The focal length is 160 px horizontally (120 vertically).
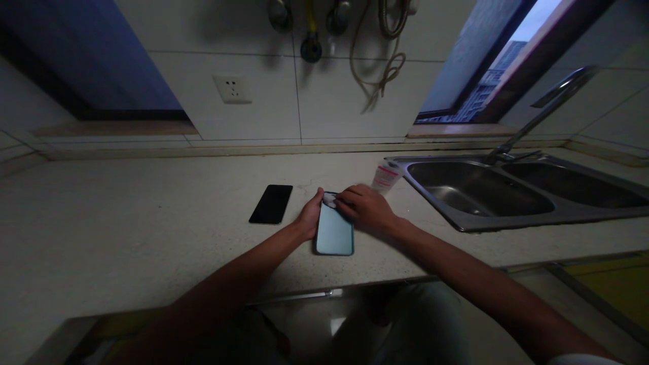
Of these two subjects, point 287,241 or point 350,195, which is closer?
point 287,241

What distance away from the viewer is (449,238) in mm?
336

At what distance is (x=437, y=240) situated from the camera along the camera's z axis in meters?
0.277

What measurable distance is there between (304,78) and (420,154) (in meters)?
0.602

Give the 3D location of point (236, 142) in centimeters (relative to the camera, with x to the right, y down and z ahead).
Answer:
(-33.4, -21.1, 62.0)

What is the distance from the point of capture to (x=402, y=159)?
0.649 meters

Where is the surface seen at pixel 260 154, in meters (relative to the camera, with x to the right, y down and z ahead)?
(-0.259, -0.162, 0.665)

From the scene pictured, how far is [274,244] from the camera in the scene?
266 millimetres

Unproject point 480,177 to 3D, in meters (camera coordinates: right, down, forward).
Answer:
(0.664, -0.030, 0.660)

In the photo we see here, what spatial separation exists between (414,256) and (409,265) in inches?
0.98

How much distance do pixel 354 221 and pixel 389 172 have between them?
0.171m

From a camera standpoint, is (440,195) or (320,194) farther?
(440,195)

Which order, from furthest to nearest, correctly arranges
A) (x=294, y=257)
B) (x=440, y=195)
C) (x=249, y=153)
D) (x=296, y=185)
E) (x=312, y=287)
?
1. (x=440, y=195)
2. (x=249, y=153)
3. (x=296, y=185)
4. (x=294, y=257)
5. (x=312, y=287)

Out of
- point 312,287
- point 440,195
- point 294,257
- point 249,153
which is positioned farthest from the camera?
point 440,195

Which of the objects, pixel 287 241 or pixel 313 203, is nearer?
pixel 287 241

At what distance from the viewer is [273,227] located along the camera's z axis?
0.349 metres

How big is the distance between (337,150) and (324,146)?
0.060 metres

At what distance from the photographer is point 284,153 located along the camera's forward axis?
0.670 m

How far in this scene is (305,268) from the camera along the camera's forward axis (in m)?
0.280

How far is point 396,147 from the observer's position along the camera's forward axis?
27.99 inches

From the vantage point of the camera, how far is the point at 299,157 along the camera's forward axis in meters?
0.658

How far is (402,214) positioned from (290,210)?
0.912ft

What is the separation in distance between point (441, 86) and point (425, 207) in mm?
893
